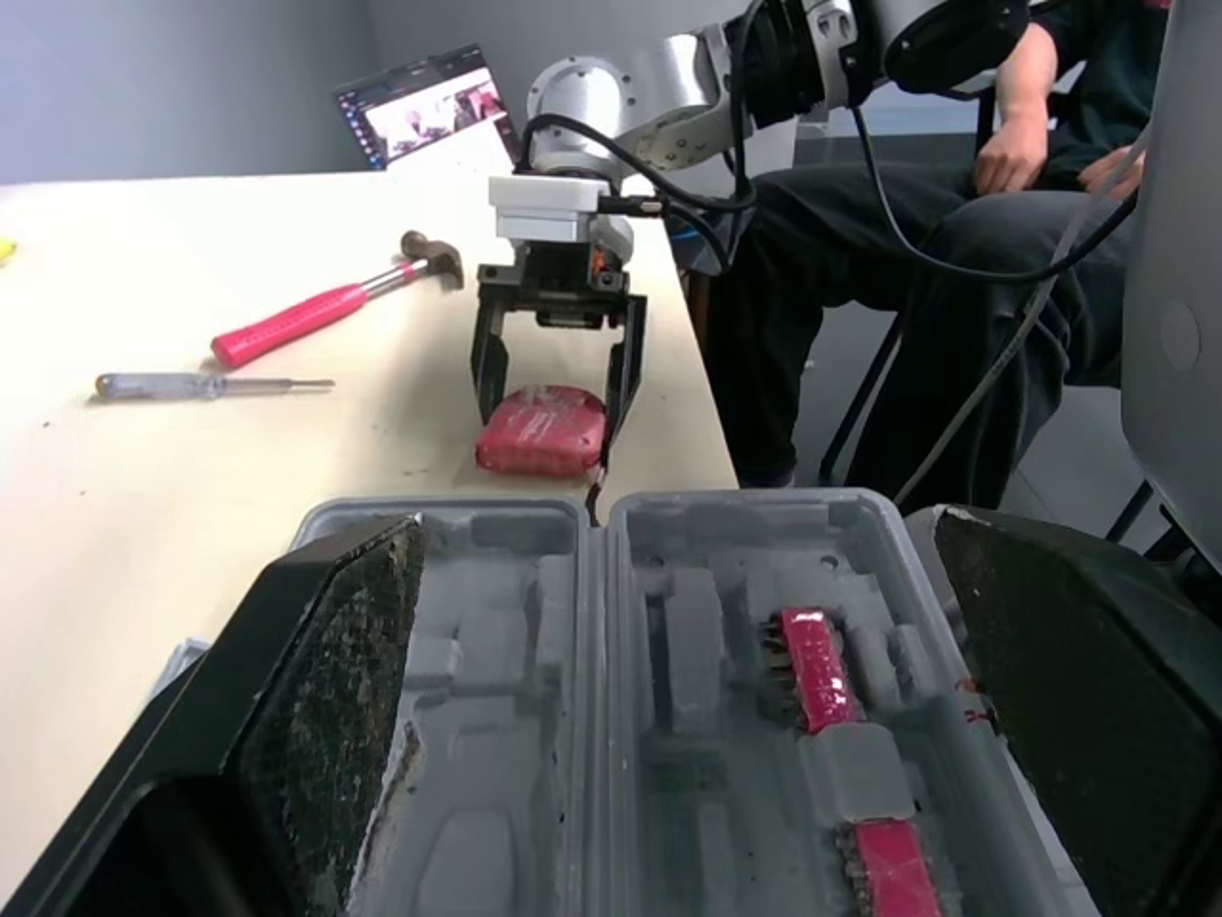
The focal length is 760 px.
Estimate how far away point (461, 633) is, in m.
0.272
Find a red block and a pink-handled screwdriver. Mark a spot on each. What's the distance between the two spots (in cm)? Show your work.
Red block: pixel (545, 430), depth: about 35.0 cm
Pink-handled screwdriver: pixel (243, 344), depth: about 43.3 cm
Difference in the image plane: about 19.1 cm
Depth difference = 43.3 - 35.0 = 8.3 cm
Straight-line distance = sqrt(difference in the image plane^2 + depth difference^2) = sqrt(19.1^2 + 8.3^2) = 20.8 cm
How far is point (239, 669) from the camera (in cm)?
6.2
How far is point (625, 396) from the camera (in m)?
0.352
